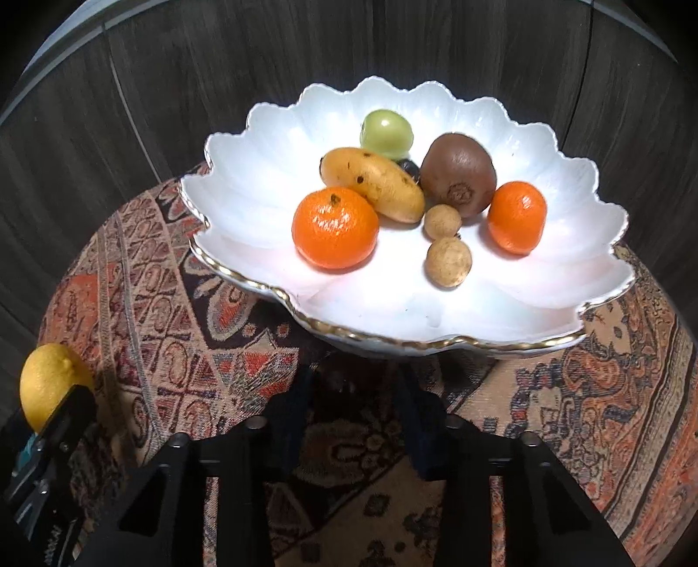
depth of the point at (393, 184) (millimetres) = 141
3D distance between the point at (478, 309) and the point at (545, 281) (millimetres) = 48
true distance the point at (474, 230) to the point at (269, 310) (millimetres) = 144
